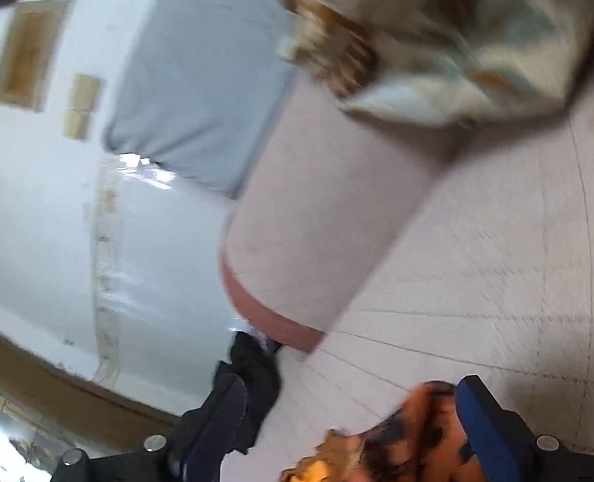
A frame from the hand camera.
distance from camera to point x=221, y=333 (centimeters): 94.8
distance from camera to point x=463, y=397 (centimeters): 8.9
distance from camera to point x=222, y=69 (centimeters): 47.8
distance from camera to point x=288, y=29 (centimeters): 43.3
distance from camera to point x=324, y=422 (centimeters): 33.5
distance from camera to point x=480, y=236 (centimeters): 22.6
